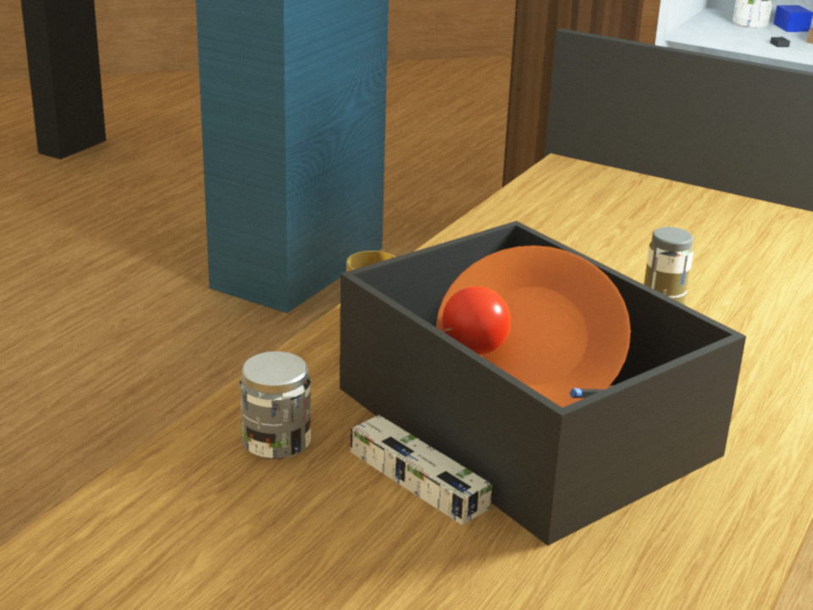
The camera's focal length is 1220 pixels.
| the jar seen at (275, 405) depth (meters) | 1.43 |
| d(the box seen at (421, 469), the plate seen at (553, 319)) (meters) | 0.26 |
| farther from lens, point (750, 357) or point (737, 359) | point (750, 357) |
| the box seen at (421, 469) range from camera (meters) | 1.40 |
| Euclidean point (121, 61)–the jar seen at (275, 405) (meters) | 3.65 |
